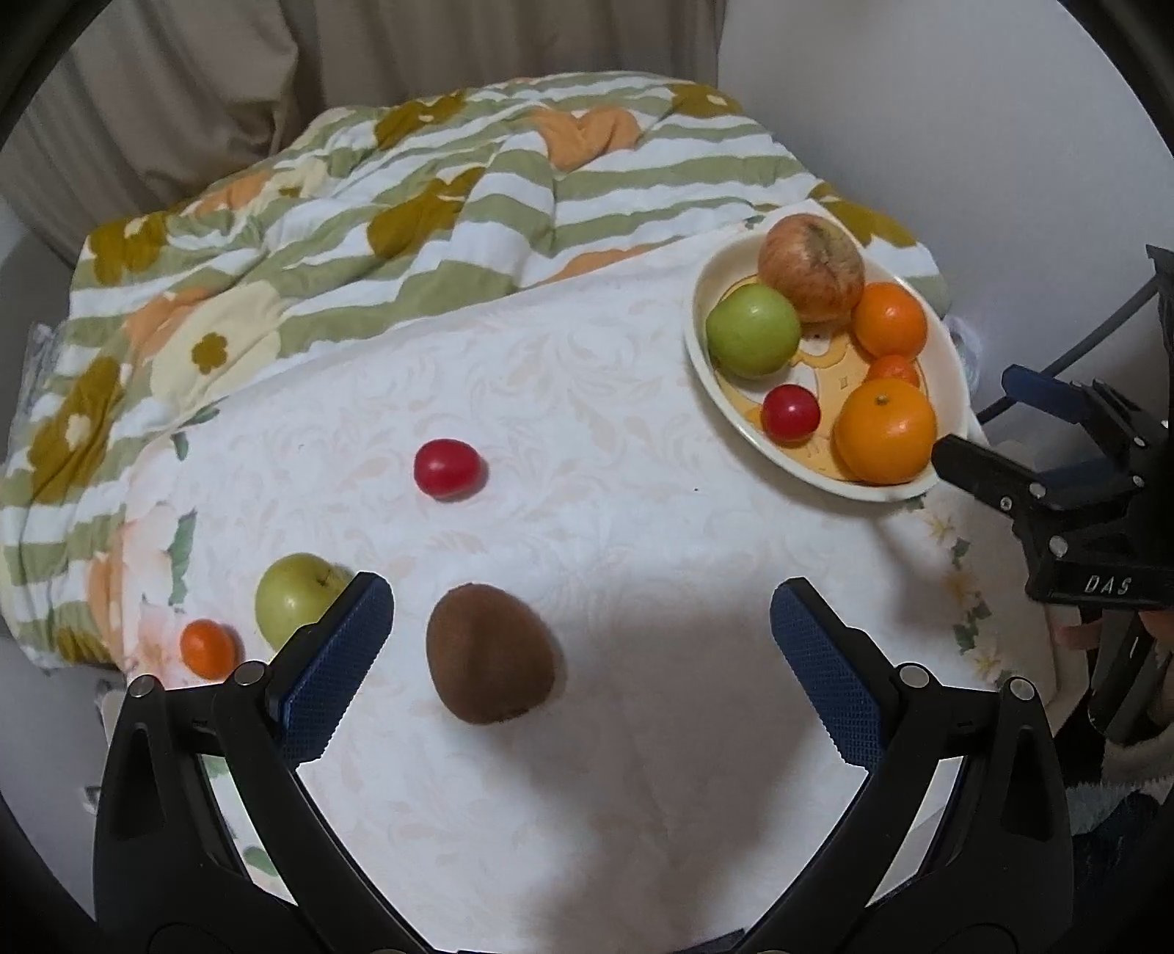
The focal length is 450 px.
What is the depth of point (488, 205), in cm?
51.4
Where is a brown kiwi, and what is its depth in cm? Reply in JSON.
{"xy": [490, 663], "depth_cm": 16.2}
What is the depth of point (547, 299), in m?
0.290
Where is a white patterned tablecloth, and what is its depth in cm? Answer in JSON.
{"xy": [588, 771], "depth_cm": 17.2}
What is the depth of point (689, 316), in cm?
23.5
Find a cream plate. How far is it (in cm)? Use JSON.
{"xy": [701, 353], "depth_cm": 22.5}
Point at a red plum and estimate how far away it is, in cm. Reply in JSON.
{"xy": [448, 470], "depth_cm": 21.7}
